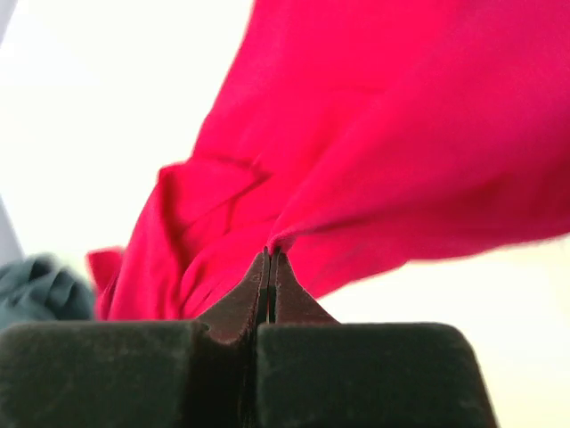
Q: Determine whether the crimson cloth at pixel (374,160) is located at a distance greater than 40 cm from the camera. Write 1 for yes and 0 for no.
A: 0
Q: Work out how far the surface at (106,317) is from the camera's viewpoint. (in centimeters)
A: 39.7 cm
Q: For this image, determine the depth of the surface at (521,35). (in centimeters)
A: 16.1 cm
